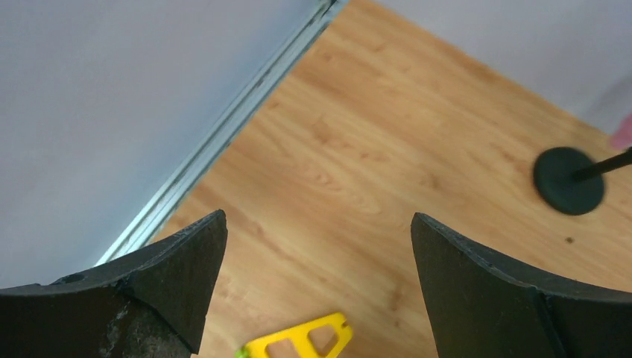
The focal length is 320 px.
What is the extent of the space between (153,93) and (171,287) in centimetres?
35.1

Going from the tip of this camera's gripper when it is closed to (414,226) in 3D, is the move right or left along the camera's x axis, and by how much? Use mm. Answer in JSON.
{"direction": "right", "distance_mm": 44}

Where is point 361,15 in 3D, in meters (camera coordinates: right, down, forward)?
(0.071, -0.298, 0.572)

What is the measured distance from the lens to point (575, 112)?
1.742 ft

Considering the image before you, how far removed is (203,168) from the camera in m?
0.479

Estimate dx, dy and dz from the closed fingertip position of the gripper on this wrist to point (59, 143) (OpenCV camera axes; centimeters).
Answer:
(-25.4, -5.5, 16.1)

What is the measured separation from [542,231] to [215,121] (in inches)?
20.71

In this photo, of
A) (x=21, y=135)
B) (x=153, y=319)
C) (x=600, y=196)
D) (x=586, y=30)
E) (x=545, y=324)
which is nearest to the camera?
(x=545, y=324)

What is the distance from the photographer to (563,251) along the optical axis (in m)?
0.469

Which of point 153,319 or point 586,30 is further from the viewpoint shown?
point 586,30

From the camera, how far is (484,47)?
53.2 centimetres

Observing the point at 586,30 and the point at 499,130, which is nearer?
the point at 586,30

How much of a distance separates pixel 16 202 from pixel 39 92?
116 millimetres

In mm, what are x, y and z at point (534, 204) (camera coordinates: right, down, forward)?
(325, 34, 487)

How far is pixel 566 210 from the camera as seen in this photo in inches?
18.76

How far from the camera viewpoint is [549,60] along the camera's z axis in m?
0.487

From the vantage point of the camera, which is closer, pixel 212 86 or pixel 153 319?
pixel 153 319

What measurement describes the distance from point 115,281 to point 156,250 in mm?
28

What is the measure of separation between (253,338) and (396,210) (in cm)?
26.2

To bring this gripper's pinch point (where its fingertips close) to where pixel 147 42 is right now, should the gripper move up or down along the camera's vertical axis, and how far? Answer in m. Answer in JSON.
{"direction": "up", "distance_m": 0.162}

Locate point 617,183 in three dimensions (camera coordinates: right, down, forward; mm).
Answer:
(469, 2, 505)

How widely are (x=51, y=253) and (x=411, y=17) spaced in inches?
25.15

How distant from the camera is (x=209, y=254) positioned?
12.6 centimetres

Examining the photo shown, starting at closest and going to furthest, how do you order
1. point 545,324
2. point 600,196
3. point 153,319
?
1. point 545,324
2. point 153,319
3. point 600,196

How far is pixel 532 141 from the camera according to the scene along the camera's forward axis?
1.702 ft

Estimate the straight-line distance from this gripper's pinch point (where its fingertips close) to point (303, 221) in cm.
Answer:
31.4

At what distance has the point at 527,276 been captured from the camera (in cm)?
8.2
